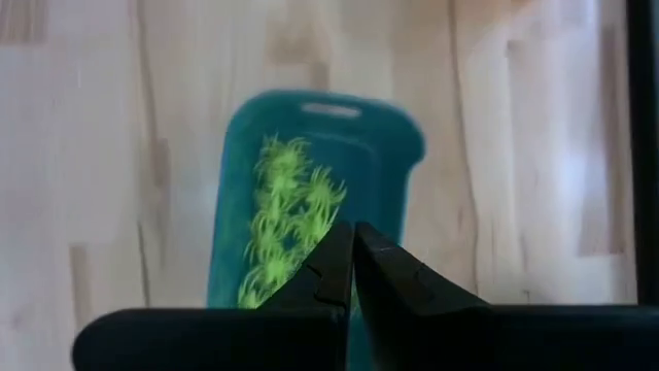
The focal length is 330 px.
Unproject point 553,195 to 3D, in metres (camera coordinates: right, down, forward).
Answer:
(0.168, 0.007, 0.247)

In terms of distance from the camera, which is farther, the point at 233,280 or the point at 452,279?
the point at 452,279

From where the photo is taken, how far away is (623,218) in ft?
0.829

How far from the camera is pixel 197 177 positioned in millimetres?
221

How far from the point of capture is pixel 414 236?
0.777ft

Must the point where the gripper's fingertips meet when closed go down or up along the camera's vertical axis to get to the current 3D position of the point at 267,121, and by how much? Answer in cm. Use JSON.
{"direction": "up", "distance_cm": 5.6}

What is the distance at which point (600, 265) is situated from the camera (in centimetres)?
25.2

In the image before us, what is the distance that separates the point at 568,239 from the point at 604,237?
0.030m

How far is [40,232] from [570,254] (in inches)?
14.49

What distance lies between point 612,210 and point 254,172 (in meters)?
0.266

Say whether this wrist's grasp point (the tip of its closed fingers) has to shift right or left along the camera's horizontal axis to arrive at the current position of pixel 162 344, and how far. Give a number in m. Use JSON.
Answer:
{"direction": "left", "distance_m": 0.029}

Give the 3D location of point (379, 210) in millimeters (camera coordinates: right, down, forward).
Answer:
(34, 16, 220)

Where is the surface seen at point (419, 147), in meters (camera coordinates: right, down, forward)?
(0.049, -0.020, 0.178)

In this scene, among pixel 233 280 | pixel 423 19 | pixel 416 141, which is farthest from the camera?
pixel 423 19

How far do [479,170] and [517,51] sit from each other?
92mm

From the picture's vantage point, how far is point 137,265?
218 mm

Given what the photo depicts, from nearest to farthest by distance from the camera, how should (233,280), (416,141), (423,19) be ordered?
1. (416,141)
2. (233,280)
3. (423,19)

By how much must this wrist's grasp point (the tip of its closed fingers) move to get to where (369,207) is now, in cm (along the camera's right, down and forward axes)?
(1.7, -0.4, 11.5)

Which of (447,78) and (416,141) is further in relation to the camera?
(447,78)

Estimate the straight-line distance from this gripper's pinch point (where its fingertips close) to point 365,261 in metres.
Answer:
0.021

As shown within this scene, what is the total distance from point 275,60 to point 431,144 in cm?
12.2

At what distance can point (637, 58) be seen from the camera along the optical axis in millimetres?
246

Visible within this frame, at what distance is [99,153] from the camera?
0.704ft

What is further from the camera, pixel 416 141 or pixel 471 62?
pixel 471 62

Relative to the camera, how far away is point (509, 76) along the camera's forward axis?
24.2 centimetres

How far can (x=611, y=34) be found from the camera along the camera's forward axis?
24.9cm
